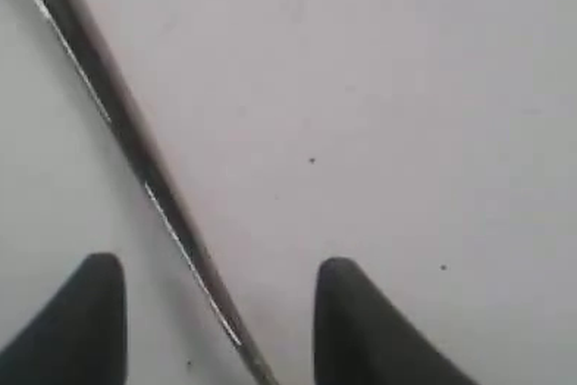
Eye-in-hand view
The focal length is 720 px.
Q: lateral offset of the steel spoon at <112, 93> from the end effector's fingertips. (in centimetres) Answer in JSON. Positive means right. -> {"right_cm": -2.7}
Tell me the along-axis distance from the gripper's tips to the steel spoon at <112, 93>. (in centimetres) Answer in JSON. -> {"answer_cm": 7.8}
